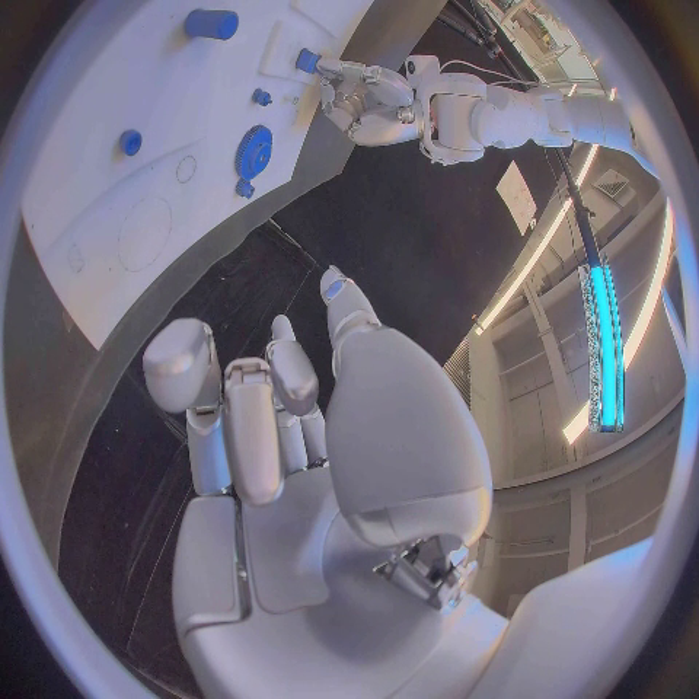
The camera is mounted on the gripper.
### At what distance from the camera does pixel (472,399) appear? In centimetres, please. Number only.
155.1

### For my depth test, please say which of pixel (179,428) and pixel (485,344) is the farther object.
pixel (485,344)

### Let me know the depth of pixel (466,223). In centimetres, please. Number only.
80.5

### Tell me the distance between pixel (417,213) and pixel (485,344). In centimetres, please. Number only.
207.0

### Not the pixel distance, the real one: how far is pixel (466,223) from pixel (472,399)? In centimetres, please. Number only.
128.8

